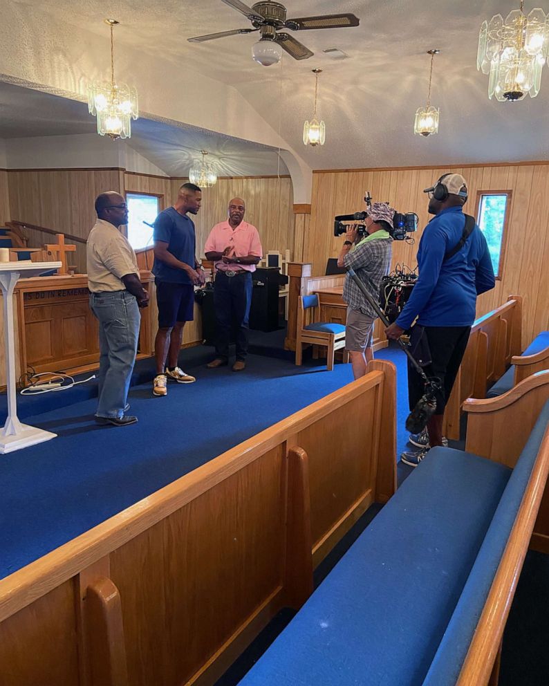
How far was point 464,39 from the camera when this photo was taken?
4.22 meters

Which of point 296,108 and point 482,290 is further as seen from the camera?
point 296,108

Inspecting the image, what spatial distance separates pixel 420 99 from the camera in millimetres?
5371

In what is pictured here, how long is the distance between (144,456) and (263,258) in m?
5.78

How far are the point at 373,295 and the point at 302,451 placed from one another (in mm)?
2088

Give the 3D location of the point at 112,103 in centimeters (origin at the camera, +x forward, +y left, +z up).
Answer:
(418, 127, 187)

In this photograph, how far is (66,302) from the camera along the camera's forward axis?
4188 millimetres

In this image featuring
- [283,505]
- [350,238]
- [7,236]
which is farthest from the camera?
[7,236]

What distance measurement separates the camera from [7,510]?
93.0 inches

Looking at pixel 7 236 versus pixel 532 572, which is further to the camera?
pixel 7 236

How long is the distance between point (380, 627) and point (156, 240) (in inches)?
129

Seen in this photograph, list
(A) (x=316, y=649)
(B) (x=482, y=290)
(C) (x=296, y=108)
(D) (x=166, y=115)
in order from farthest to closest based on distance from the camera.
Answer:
(C) (x=296, y=108) > (D) (x=166, y=115) > (B) (x=482, y=290) > (A) (x=316, y=649)

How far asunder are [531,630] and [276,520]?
91cm

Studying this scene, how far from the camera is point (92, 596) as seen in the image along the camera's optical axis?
39.4 inches

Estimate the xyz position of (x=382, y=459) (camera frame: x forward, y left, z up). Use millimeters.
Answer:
(2451, -496, -534)

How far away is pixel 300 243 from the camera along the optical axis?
7.61 metres

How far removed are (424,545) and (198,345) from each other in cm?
418

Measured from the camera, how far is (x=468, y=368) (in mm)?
3650

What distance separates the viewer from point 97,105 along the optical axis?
413 cm

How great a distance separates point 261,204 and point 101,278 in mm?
6145

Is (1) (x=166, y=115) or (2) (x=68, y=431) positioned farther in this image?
(1) (x=166, y=115)

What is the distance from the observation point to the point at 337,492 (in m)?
2.10

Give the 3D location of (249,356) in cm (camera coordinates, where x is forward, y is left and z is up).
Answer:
(549, 26, -14)
